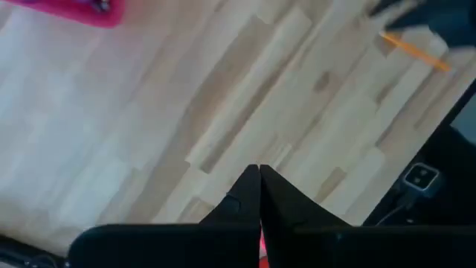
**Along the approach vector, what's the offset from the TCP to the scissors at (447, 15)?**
18.6 cm.

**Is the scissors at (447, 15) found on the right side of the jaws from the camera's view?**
Yes.

